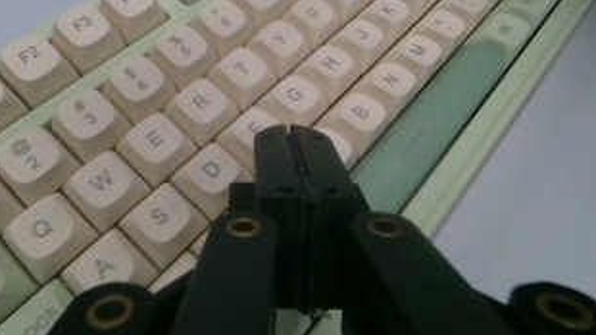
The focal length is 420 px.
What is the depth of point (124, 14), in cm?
14.1
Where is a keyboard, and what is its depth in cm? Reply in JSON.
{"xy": [370, 24], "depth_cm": 15.4}
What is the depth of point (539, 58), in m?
0.160
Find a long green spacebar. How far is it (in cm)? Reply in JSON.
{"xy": [398, 162], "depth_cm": 12.6}
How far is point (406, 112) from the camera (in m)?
0.142
